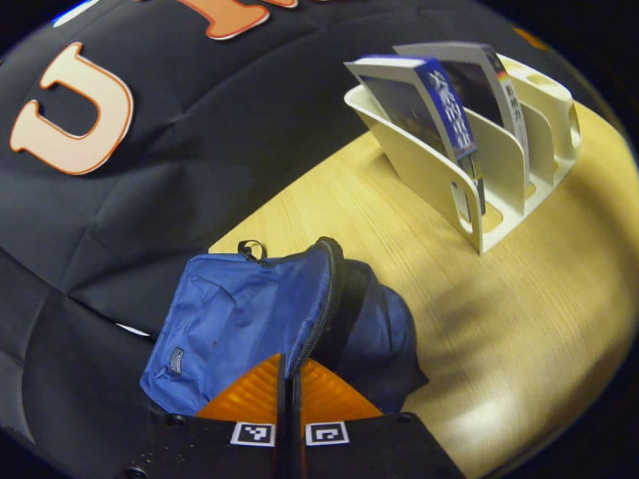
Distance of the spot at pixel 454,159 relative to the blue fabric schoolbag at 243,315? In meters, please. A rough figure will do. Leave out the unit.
0.34
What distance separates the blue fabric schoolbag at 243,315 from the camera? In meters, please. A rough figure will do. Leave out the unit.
0.31
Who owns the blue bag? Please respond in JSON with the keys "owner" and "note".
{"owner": null, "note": "The owner of the bag cannot be determined from the photo."}
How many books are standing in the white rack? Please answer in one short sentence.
There are two books standing in the white rack.
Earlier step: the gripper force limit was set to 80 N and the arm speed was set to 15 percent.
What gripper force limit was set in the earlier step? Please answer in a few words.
80 N
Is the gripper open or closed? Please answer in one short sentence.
The gripper appears to be closed.
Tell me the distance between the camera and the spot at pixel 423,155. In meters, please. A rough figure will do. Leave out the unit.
0.24
